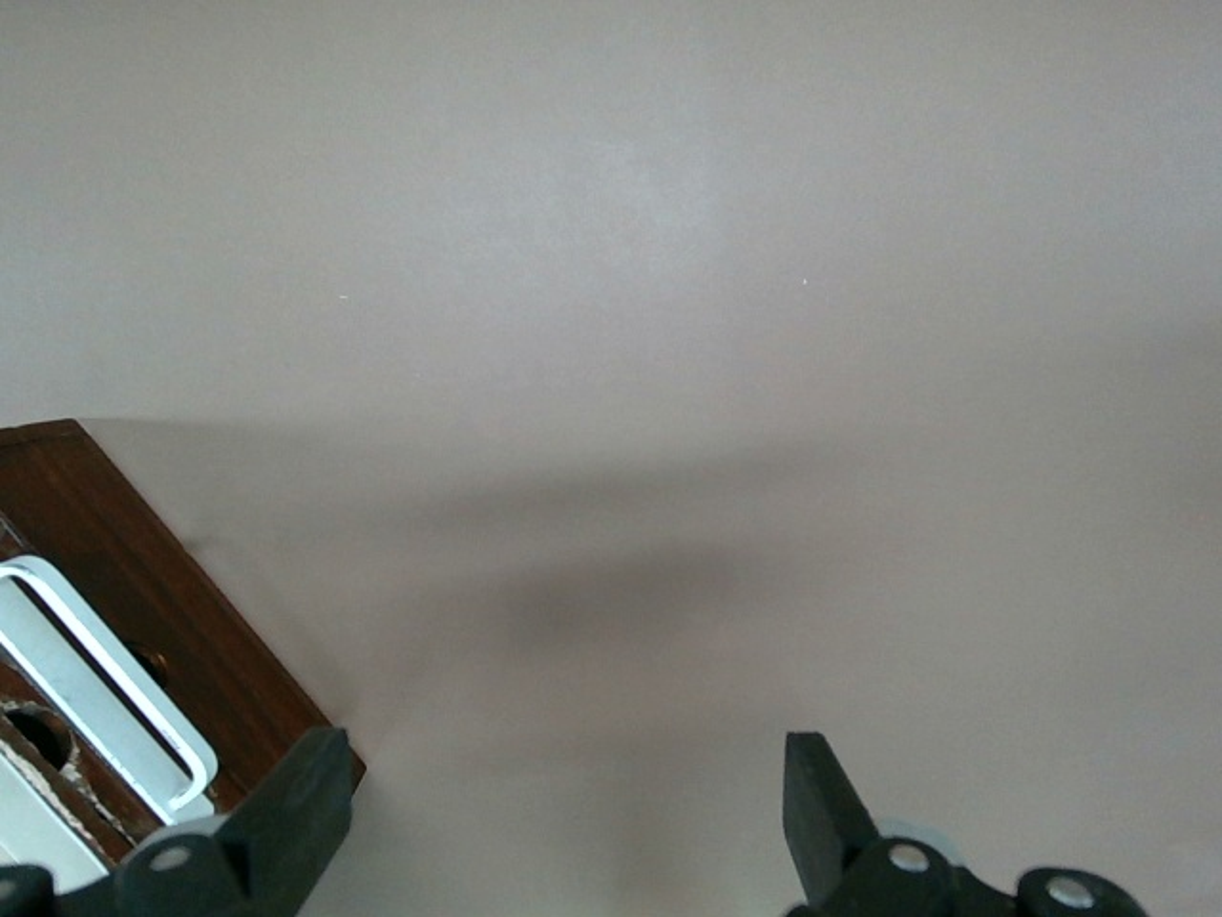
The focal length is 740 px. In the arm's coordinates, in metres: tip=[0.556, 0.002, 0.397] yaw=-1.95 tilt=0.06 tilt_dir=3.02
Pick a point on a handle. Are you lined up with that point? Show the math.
Handle: pixel (105, 679)
Spot straight below the gripper: (589, 421)
Gap right in the picture ≈ -0.272 m
Gap up in the picture ≈ -0.117 m
Picture right, in the arm's axes = (cos(yaw), sin(yaw)) = (cos(-1.95), sin(-1.95)) = (-0.370, -0.929)
Picture up, in the arm's axes = (-sin(yaw), cos(yaw)) = (0.929, -0.370)
Move = gap right · picture right + gap up · picture up = -0.272 · (-0.370, -0.929) + (-0.117) · (0.929, -0.370) = (-0.008, 0.296) m
New position = tip + move = (0.556, 0.002) + (-0.008, 0.296) = (0.548, 0.298) m
Length of the move = √((-0.008)² + 0.296²) = 0.296 m
Lined up (within 0.02 m)? 0.296 ≥ 0.02, so no
